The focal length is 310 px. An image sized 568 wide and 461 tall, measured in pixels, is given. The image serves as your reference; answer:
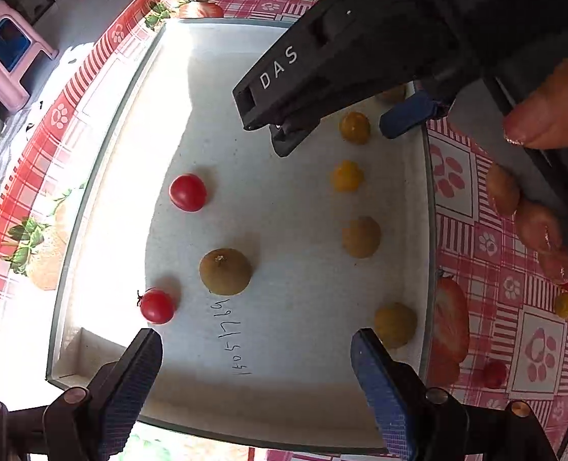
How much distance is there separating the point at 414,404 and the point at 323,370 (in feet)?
0.35

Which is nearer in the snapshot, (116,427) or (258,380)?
(116,427)

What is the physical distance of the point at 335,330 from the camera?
0.580 feet

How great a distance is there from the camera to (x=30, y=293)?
0.16m

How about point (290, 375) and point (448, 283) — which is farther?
point (448, 283)

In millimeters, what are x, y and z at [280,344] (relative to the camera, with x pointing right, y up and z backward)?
(-1, -65, -172)

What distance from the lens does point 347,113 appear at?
210 millimetres

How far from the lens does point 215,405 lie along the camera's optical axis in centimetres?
15.8

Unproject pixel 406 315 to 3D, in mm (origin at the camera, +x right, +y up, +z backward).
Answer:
(70, -47, -164)

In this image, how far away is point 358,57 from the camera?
0.262 feet

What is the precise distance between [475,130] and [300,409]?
165 millimetres

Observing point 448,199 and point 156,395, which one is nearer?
point 156,395

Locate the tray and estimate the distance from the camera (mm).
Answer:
[172, 132], 213 mm

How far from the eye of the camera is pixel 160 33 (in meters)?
0.21

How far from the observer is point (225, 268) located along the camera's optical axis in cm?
16.2

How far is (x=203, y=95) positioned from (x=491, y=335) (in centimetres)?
28.4

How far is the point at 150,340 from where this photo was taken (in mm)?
94

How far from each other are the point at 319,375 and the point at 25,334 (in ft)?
0.67
